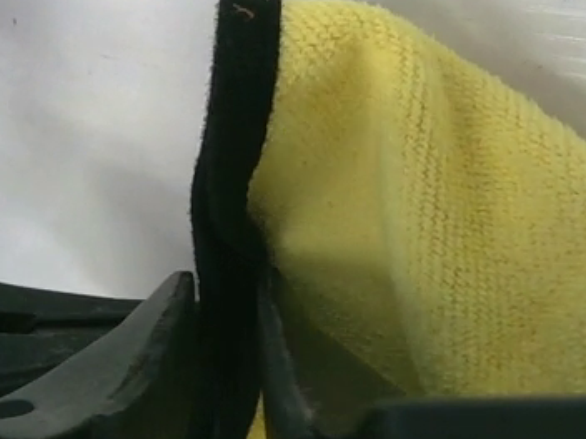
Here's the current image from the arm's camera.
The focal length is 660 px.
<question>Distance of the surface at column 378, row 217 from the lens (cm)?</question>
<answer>11</answer>
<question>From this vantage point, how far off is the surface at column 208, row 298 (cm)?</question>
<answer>14</answer>
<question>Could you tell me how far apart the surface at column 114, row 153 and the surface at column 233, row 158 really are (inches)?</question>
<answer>4</answer>
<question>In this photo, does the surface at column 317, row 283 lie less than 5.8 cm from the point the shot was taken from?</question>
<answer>no</answer>
